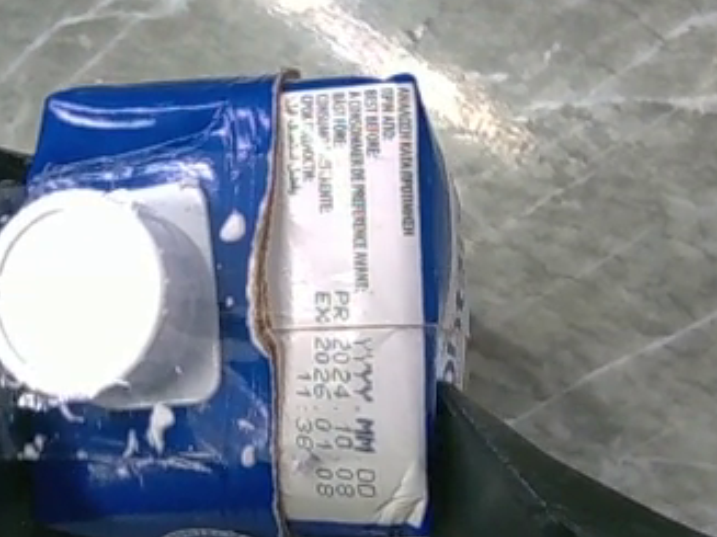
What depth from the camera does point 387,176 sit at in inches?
4.86

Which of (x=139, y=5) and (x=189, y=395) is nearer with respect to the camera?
(x=189, y=395)

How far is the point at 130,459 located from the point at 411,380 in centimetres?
4.2

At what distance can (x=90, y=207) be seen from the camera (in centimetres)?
11.4

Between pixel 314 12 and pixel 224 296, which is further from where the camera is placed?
pixel 314 12

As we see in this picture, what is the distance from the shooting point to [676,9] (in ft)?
1.218

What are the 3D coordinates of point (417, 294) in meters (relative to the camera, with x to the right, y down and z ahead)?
(0.008, 0.004, 0.122)

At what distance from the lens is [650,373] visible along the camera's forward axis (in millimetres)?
369

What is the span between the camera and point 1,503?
0.381 ft

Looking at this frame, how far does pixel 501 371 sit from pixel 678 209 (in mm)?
98

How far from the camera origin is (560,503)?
9.1 centimetres

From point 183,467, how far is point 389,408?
0.030 m

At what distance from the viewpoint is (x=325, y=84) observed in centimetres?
12.8

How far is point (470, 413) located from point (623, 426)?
268mm

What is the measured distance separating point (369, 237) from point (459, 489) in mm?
36

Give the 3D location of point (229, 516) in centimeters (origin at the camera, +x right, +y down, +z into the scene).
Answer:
(-1.8, 3.5, 12.0)

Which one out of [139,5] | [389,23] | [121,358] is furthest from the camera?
[139,5]

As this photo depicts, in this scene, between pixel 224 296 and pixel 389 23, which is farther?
pixel 389 23

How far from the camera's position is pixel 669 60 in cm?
37.1

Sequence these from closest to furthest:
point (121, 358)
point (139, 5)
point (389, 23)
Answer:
point (121, 358) < point (389, 23) < point (139, 5)

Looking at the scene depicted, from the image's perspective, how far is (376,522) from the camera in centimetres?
12.0

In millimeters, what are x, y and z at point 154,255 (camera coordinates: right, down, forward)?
(-27, -2, 112)

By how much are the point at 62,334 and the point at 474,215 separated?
0.290 metres
